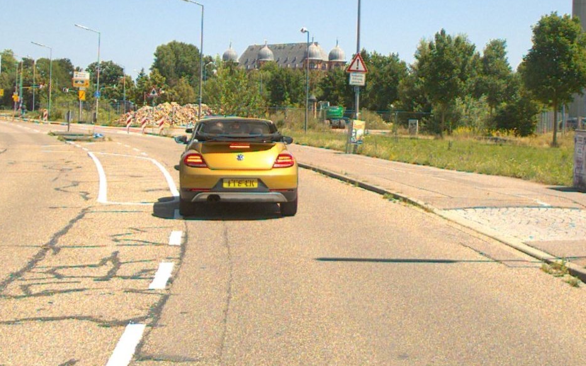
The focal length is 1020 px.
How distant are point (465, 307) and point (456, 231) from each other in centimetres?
569

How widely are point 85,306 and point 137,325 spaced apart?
94 cm

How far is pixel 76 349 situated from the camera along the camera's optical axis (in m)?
6.93

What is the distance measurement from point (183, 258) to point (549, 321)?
180 inches

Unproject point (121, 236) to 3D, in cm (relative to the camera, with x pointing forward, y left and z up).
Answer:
(1317, 221, -65)

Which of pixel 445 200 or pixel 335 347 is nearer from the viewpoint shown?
pixel 335 347

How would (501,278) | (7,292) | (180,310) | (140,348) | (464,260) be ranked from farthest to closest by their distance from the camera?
(464,260), (501,278), (7,292), (180,310), (140,348)

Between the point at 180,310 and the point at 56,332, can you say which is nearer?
the point at 56,332

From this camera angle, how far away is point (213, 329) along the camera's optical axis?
7491 mm

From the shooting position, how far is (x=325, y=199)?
1858 centimetres

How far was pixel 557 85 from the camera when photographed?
2118 inches

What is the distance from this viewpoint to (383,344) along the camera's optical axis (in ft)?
22.8

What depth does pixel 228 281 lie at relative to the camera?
952cm

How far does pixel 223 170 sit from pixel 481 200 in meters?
5.17

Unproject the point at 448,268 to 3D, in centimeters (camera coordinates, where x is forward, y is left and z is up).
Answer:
(1047, -159, -83)

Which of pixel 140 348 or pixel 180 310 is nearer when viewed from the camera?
pixel 140 348

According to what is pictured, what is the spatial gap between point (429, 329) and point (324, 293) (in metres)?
1.56

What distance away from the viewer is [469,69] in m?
66.9

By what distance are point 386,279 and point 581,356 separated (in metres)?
3.26

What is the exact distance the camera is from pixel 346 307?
326 inches

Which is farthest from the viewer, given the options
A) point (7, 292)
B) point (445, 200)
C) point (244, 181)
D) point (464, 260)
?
point (445, 200)

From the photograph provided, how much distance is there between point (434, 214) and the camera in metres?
16.1

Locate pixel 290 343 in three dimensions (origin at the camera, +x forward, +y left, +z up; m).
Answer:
(7.02, 0.02, -1.04)
